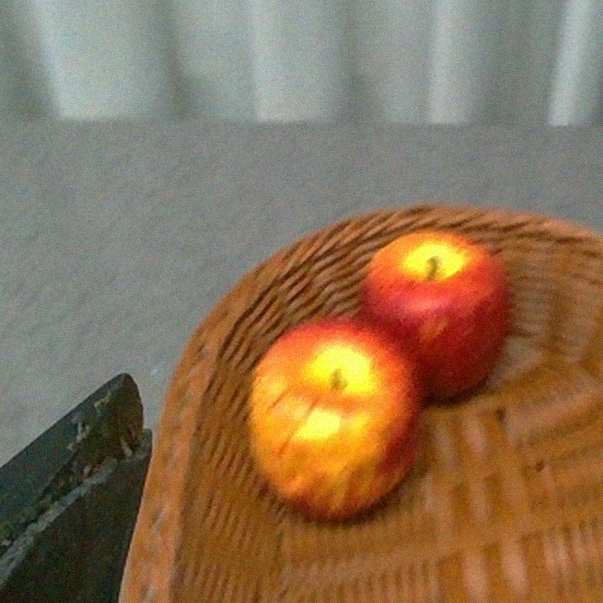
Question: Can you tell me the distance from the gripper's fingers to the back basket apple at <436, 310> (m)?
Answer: 0.207 m.

